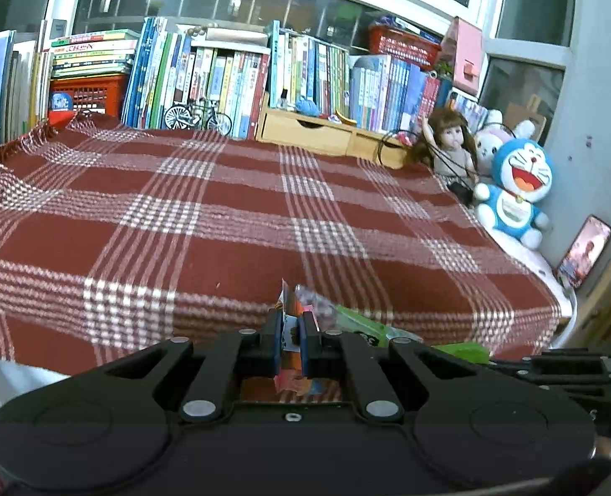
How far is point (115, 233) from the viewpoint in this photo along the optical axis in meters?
0.283

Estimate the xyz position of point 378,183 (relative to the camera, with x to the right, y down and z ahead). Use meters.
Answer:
(0.162, -0.140, 0.664)

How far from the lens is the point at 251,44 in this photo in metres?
0.668

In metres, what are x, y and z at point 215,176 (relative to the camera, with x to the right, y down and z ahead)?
(-0.141, -0.113, 0.469)

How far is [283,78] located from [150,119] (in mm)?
370

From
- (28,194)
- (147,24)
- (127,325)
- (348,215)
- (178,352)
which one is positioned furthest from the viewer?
(147,24)

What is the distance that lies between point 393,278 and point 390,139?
606 mm

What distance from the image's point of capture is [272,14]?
0.823 meters

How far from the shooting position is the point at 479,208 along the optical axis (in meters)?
0.641

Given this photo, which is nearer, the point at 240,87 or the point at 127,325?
the point at 127,325

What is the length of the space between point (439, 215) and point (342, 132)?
0.372m

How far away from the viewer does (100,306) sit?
0.747 ft

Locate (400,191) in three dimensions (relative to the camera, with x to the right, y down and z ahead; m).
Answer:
(0.209, -0.123, 0.656)

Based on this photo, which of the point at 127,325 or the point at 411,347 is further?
the point at 127,325

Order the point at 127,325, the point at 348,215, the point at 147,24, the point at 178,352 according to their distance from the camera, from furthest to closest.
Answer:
1. the point at 147,24
2. the point at 348,215
3. the point at 127,325
4. the point at 178,352

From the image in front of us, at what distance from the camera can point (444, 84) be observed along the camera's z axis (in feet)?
2.543

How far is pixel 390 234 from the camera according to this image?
0.447m

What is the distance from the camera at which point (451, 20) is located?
782 millimetres

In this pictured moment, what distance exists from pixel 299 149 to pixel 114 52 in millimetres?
545

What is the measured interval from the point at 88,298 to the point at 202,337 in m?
0.110

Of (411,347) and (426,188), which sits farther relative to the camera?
(426,188)

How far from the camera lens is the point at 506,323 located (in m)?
0.349

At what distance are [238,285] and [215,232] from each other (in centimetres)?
9.1
